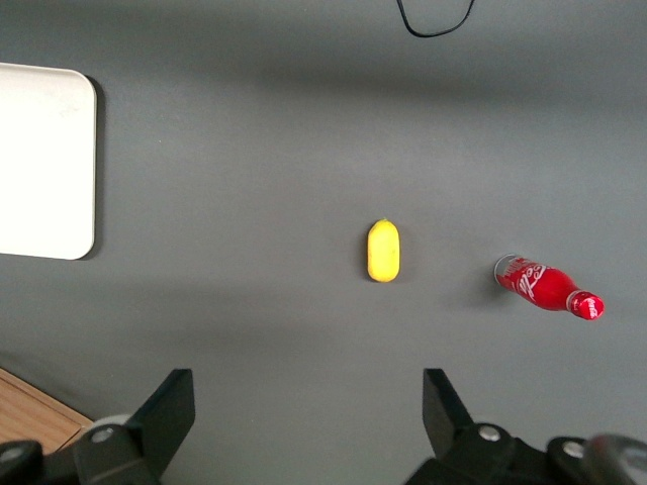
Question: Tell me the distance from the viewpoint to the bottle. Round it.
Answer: 18 inches.

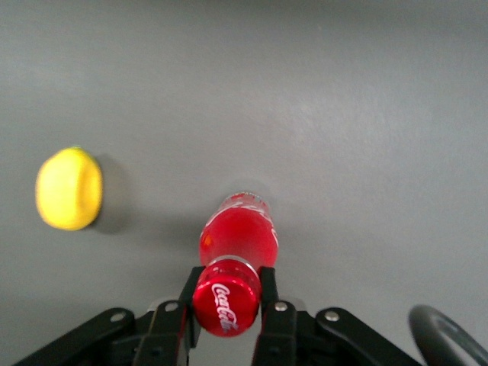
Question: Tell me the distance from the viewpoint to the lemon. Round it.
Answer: 11 inches.

